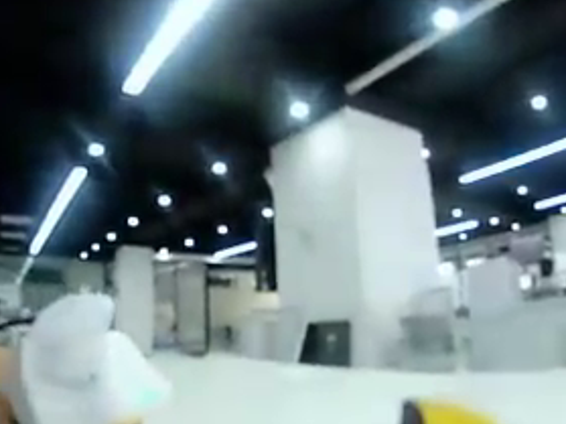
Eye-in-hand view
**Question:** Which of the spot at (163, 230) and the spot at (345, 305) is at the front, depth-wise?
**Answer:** the spot at (345, 305)

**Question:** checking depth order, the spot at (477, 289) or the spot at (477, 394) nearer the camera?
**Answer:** the spot at (477, 394)

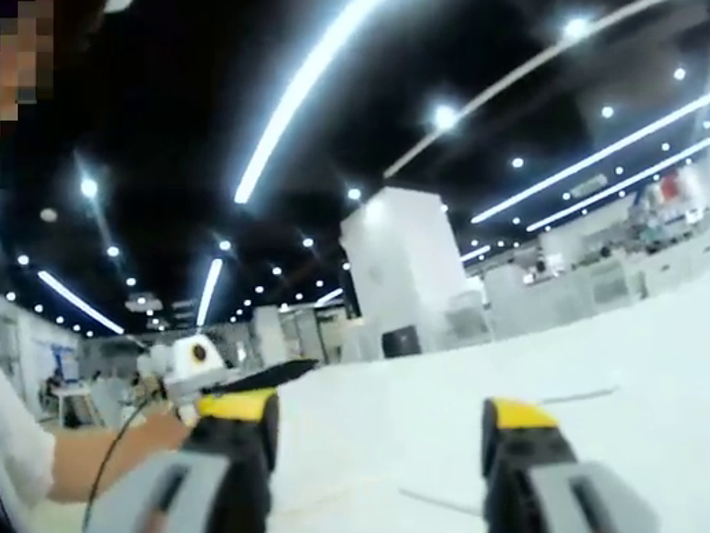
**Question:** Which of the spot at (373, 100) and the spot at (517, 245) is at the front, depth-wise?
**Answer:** the spot at (373, 100)

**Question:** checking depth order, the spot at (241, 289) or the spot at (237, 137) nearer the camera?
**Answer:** the spot at (237, 137)

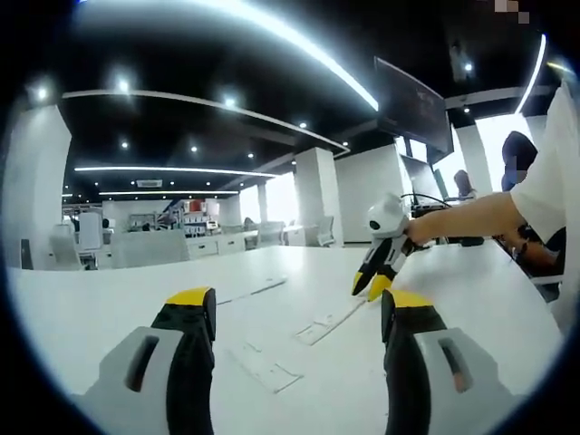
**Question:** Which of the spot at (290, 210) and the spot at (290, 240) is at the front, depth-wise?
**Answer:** the spot at (290, 240)

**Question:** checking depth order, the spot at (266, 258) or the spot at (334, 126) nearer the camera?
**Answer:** the spot at (266, 258)

